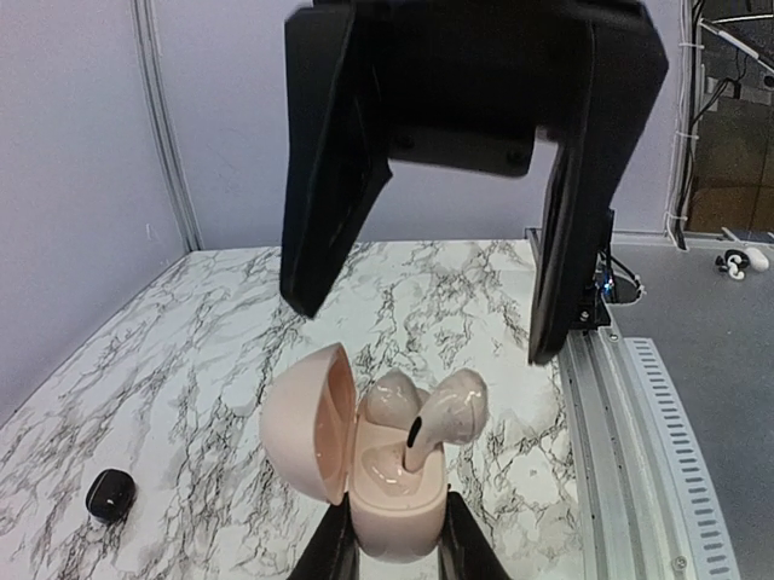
The true length of the earbud @ (452, 417), not its pixel size, is 2.4 cm.
The depth of the lid is 7.5 cm.
